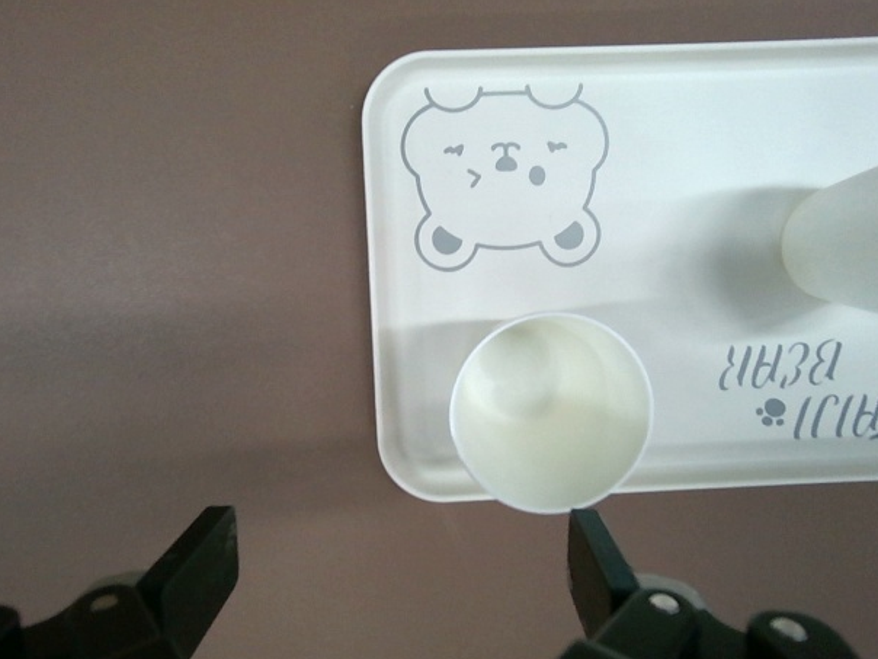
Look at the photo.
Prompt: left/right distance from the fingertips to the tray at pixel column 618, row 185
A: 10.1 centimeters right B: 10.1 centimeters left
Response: A

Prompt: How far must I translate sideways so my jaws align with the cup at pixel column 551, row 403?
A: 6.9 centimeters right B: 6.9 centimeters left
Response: A

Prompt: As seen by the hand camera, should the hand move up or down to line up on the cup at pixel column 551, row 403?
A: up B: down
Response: A

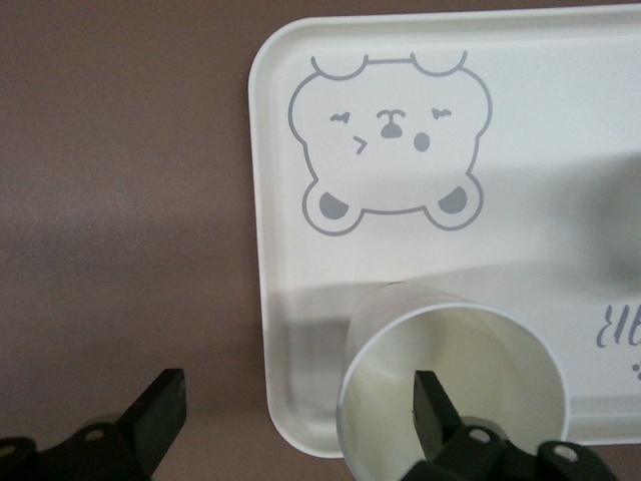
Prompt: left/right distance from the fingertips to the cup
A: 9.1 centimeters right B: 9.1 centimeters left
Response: A

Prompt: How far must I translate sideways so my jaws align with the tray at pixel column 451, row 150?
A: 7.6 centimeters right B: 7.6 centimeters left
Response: A

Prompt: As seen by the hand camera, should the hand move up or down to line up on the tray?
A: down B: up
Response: B

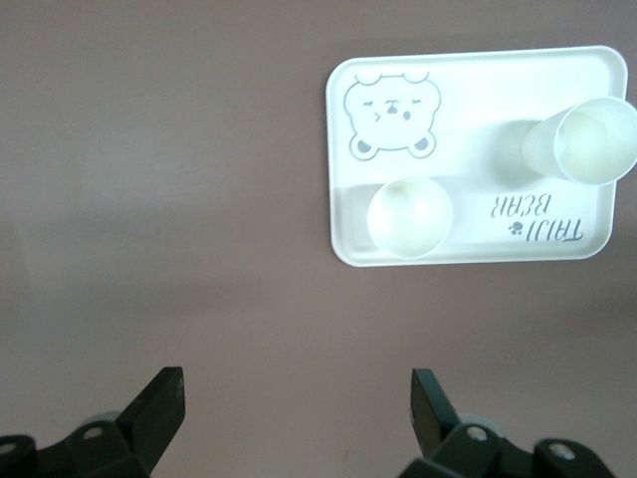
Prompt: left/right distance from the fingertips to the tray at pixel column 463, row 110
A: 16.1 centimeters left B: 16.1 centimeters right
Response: B

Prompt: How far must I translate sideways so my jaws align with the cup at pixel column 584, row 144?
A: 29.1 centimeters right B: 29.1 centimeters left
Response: A

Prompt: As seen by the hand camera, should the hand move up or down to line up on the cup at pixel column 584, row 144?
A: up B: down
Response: A

